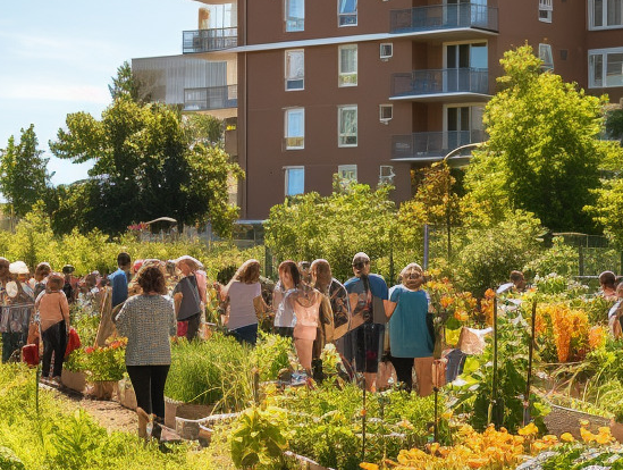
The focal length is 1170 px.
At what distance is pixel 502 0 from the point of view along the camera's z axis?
5007cm

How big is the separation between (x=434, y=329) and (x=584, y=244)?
2307 cm

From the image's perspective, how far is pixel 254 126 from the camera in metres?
54.7

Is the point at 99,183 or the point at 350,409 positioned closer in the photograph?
the point at 350,409

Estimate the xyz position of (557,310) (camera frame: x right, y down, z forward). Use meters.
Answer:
(3.28, 1.00, 15.50)

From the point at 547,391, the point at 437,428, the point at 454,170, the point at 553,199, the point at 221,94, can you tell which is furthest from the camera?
the point at 221,94

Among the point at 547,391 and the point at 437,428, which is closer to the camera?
the point at 437,428

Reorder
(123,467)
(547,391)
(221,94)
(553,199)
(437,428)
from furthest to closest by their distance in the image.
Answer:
(221,94) > (553,199) > (547,391) > (437,428) > (123,467)

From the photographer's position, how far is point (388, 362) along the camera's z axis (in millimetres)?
13510

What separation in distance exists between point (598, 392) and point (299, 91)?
41.4 meters

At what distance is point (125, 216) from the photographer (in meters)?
49.3

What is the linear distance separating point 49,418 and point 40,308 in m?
6.68

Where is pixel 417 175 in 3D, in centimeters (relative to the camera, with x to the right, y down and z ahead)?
(445, -249, 4945)

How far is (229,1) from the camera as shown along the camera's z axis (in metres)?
58.3

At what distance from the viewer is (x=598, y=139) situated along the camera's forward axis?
49756 mm

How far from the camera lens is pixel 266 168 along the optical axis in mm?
54467

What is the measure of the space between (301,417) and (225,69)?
61265 millimetres

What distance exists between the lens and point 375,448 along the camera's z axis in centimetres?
911

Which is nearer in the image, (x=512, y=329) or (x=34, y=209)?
(x=512, y=329)

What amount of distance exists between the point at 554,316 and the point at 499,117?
28.6 metres

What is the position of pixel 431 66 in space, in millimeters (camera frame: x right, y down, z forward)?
(5223, -7284, 51184)

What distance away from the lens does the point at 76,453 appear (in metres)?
8.46

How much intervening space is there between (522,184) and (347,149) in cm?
1214
